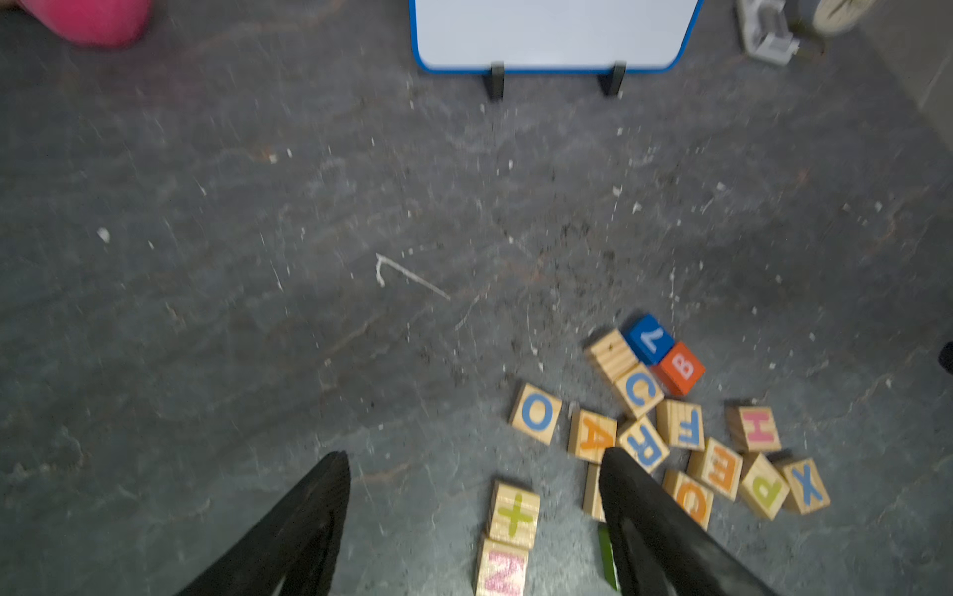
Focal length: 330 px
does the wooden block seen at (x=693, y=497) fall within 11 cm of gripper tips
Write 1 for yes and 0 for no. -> 0
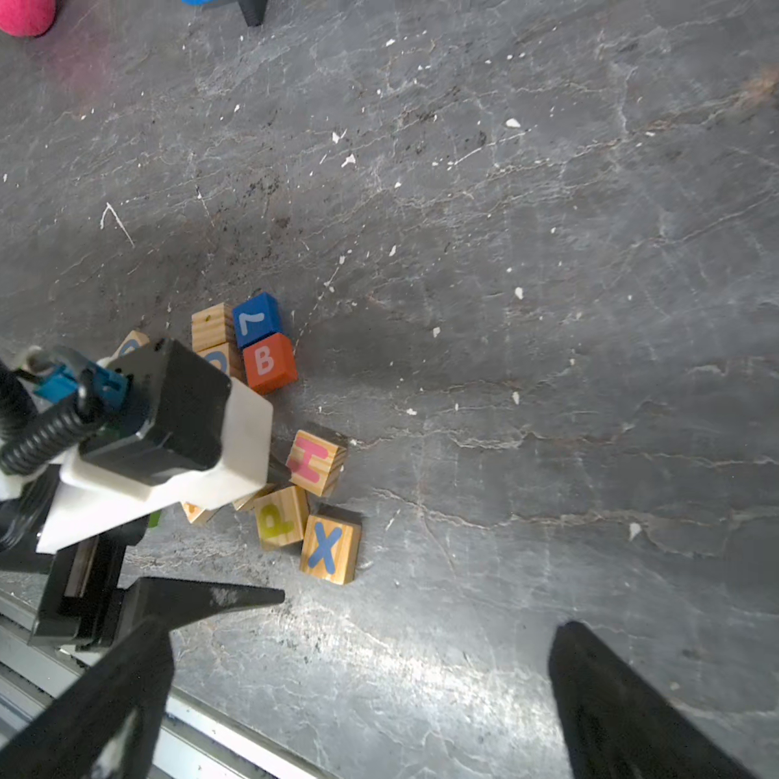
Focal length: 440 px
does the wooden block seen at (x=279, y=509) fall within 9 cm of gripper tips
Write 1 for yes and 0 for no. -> 0
